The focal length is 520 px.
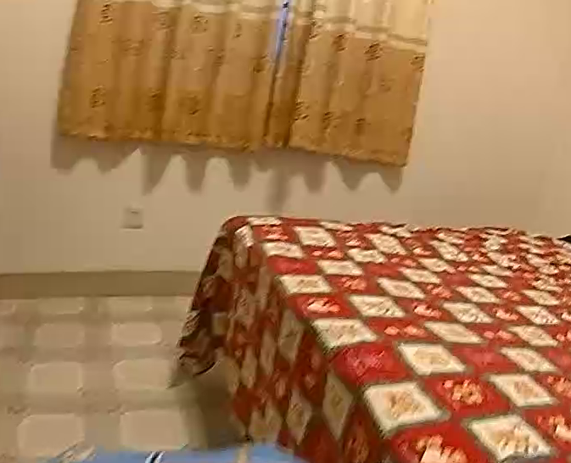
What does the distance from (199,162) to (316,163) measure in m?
0.517

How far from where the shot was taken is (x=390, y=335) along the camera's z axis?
76.3 centimetres

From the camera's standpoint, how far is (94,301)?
6.892 ft

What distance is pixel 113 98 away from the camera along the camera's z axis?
1.923m

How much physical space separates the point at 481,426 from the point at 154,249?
6.098 feet

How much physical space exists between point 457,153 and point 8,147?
2.039m

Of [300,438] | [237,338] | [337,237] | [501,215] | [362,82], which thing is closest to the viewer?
[300,438]

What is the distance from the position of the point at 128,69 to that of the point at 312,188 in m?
0.971

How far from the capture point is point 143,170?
2.114m

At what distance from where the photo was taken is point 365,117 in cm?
225.9

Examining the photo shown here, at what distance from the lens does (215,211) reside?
7.436 ft

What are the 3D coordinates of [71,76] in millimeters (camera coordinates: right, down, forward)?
(-805, -632, 1841)

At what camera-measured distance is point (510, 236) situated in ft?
5.711

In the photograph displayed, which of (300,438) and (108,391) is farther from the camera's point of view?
(108,391)

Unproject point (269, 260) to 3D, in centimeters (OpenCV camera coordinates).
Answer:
(-3.2, 5.9, 105.2)

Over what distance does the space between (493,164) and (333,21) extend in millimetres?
1128

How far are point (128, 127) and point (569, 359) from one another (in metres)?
1.738

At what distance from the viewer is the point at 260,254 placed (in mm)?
1106

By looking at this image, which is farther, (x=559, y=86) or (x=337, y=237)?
(x=559, y=86)

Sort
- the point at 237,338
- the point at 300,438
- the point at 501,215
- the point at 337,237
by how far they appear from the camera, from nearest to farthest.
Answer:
the point at 300,438 < the point at 237,338 < the point at 337,237 < the point at 501,215

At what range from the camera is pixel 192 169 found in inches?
85.85

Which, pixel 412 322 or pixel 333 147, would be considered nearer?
pixel 412 322

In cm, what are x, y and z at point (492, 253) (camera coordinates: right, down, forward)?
(60.8, 4.7, 146.4)
